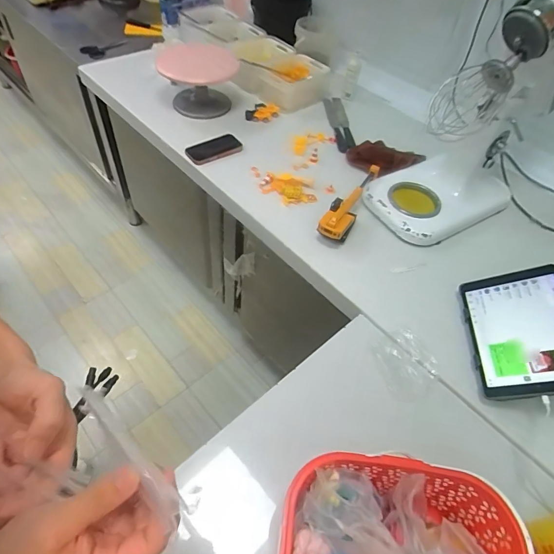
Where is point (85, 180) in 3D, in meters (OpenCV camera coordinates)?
(-1.003, -0.509, 2.017)

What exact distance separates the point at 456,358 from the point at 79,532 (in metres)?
0.648

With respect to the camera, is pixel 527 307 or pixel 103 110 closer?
pixel 527 307

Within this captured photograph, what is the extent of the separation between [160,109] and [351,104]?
2.003 ft

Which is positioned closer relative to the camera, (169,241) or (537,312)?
(537,312)

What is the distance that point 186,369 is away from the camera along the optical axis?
1.487 m

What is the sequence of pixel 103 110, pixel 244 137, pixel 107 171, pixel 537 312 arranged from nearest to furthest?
pixel 537 312 < pixel 244 137 < pixel 103 110 < pixel 107 171

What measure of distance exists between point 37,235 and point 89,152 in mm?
452

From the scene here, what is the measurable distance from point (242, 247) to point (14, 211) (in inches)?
55.44

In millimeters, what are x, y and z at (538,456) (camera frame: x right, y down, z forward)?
(427, 293, 626)

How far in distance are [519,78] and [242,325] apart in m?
1.125

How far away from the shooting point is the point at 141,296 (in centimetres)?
166.0

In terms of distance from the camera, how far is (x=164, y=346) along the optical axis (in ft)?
5.074

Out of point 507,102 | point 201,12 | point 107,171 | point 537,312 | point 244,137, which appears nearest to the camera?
point 537,312

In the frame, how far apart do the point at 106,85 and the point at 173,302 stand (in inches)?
33.20

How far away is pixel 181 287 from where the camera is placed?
1683 mm

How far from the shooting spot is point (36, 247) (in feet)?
5.687

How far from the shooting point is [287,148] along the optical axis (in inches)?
42.90

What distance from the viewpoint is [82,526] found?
0.848 ft

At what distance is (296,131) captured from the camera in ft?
3.749

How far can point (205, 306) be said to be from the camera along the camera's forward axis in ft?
5.297

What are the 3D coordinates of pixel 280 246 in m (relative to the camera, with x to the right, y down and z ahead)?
(0.008, -0.070, 0.893)

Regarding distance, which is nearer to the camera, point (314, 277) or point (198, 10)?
point (314, 277)
